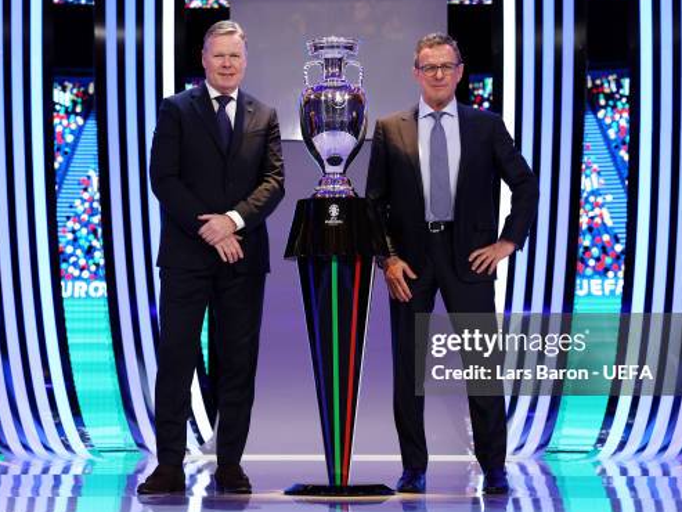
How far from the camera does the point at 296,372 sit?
4.85 m

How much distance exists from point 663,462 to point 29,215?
2.67m

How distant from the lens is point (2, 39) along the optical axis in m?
4.72

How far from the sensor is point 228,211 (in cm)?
353

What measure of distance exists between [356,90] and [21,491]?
157 centimetres

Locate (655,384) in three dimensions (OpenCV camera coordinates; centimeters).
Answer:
(127, 52, 474)

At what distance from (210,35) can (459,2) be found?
67.9 inches

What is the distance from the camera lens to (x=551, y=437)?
15.6ft

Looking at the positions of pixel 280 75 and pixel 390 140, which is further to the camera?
pixel 280 75

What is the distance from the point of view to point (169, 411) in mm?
3568

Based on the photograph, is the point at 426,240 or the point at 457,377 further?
the point at 457,377

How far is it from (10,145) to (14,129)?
7 cm

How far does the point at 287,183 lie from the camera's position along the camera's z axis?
15.8 feet

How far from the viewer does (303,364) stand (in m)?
4.85

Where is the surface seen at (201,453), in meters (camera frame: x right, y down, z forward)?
(-0.57, 0.80, 4.74)

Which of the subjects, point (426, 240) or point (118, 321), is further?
point (118, 321)

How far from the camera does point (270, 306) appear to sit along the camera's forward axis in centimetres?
485

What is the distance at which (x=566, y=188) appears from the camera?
4725 millimetres

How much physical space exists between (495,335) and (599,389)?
4.55 feet

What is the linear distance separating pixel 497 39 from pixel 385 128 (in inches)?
48.1

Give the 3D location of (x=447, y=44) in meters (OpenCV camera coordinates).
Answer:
(0.33, -0.64, 3.58)
